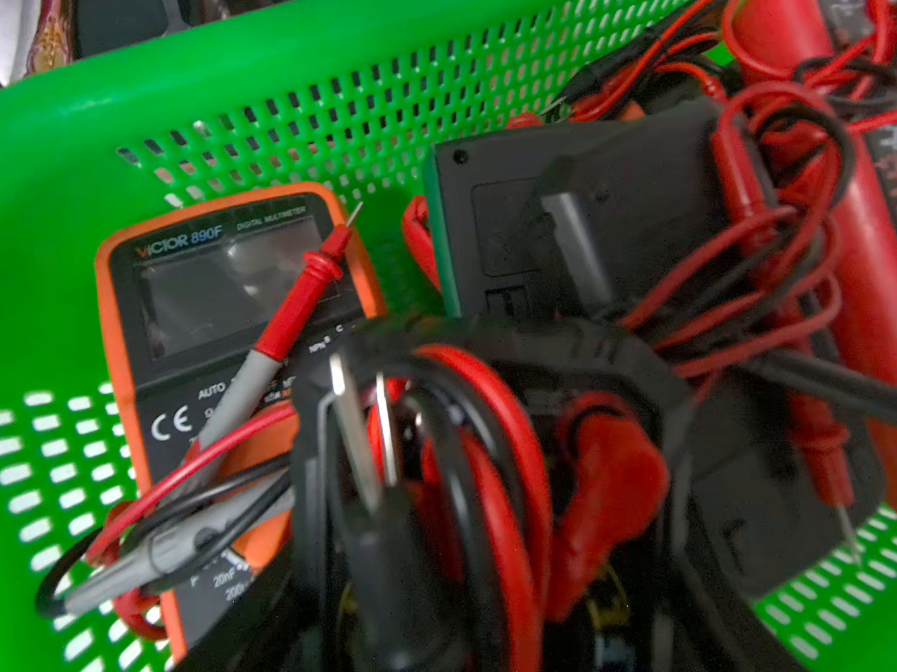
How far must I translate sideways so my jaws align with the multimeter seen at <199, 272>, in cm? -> Just about 9.3 centimetres left.
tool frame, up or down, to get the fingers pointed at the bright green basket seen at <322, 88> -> For pointing at the bright green basket seen at <322, 88>, the required vertical shift in the gripper's own frame is up.
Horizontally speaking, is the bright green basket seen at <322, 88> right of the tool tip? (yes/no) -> no
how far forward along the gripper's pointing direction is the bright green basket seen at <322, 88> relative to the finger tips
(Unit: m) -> The bright green basket seen at <322, 88> is 0.093 metres ahead.
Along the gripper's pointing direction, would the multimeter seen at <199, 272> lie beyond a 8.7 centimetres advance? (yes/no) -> no
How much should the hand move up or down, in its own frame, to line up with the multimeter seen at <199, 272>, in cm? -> The up/down offset of the multimeter seen at <199, 272> from the tool axis, in the gripper frame, is 3.0 centimetres up.
